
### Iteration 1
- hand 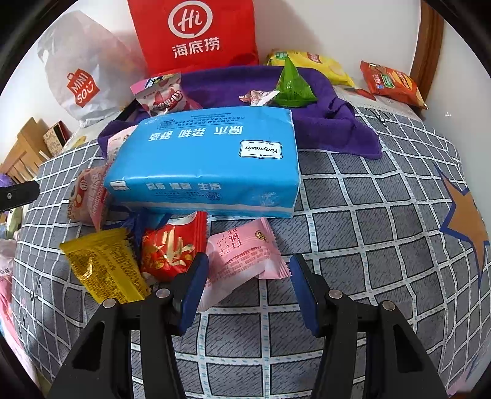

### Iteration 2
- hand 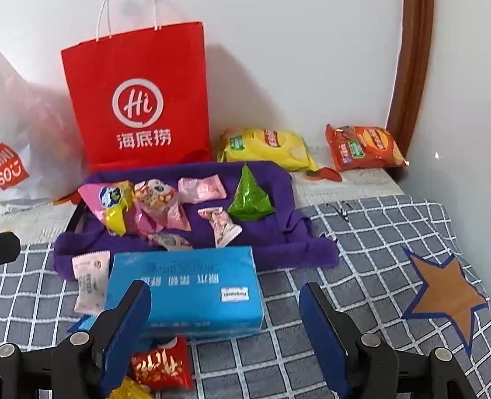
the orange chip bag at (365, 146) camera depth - 0.543 m
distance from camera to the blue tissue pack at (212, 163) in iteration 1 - 0.116 m
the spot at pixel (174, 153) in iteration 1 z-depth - 0.122 m
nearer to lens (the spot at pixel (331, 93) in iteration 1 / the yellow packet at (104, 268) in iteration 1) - The yellow packet at (104, 268) in iteration 1
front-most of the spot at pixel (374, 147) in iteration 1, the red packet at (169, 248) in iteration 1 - The red packet at (169, 248) in iteration 1
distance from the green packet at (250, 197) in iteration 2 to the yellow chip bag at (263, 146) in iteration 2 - 0.156 m
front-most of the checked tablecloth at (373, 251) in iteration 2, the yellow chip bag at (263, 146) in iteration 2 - The checked tablecloth
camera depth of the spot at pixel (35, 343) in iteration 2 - 0.213 m
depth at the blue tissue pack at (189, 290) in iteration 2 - 0.239 m
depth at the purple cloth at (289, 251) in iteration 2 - 0.316 m
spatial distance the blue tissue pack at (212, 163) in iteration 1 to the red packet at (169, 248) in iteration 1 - 0.063 m
